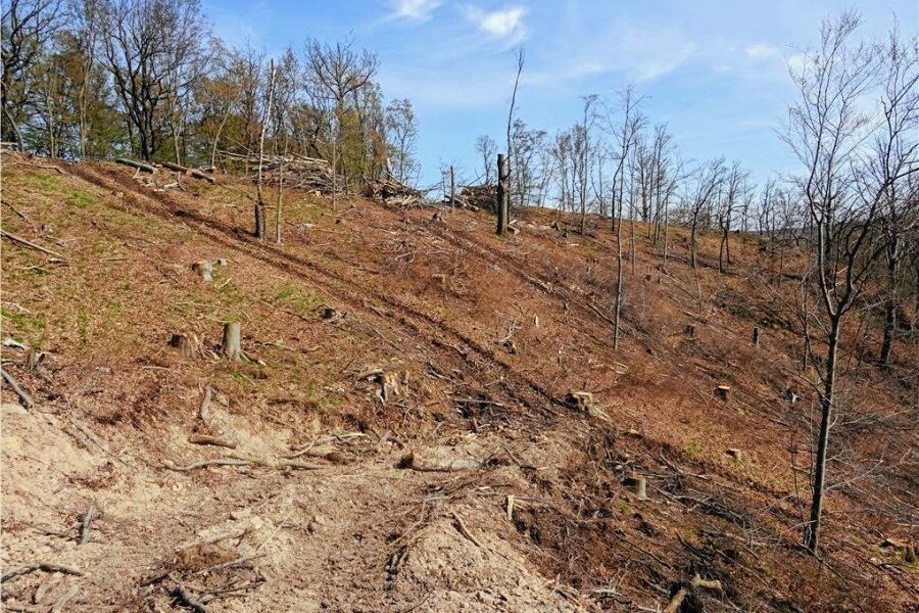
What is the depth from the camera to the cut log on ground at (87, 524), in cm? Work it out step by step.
Edge pixels: (91, 505), (82, 544)
True span across the view ~ 33.4 cm
Apparent span = sqrt((91 - 82)**2 + (544 - 505)**2) = 40 px
Focal length ~ 510 px
Depth = focal length * true span / apparent span = 510 * 33.4 / 40 = 425.9 cm
